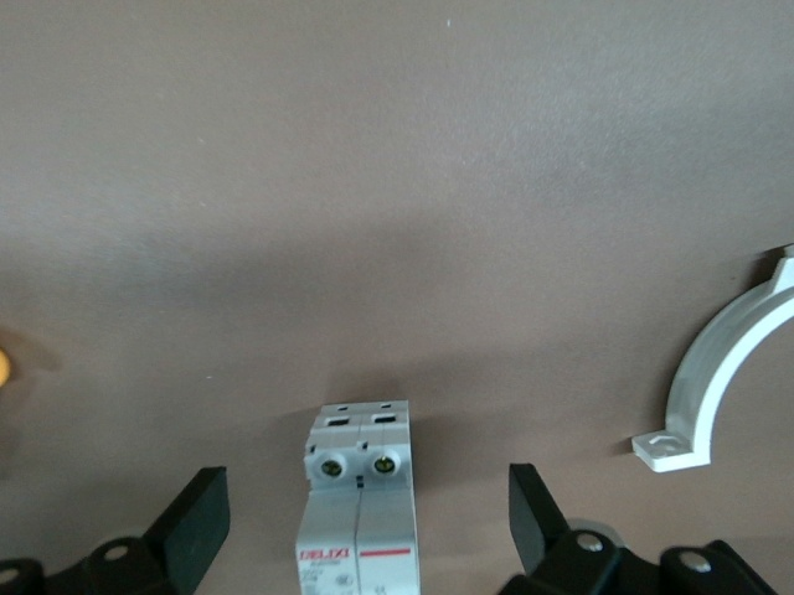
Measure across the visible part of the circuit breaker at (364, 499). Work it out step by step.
Actual span ≈ 3.6 cm
Edges: (307, 503), (414, 497)
Span in the image = √((414 - 307)² + (503 - 497)²) = 107 px
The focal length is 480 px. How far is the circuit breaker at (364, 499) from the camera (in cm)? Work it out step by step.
Distance from the camera = focal length · actual span / span in the image = 480 · 3.6 / 107 = 16.1 cm
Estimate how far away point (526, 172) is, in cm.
18.2
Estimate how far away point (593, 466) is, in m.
0.206
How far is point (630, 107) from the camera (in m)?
0.177
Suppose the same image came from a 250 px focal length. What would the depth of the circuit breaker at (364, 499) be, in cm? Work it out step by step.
Distance from the camera = focal length · actual span / span in the image = 250 · 3.6 / 107 = 8.4 cm
